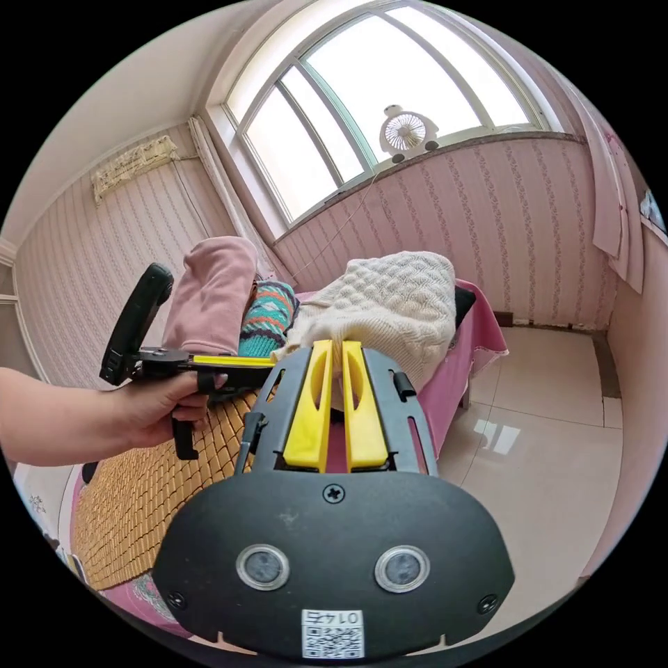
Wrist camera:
sensor-to-point (281,433) distance: 7 centimetres
Euclidean point (281,433)–point (175,395): 15 centimetres
extra camera distance point (424,239) compared to point (277,430): 77 centimetres
point (175,395) vs point (293,417) nearer: point (293,417)
point (451,232) depth (from camera): 73 centimetres
camera-to-point (181,433) distance: 16 centimetres
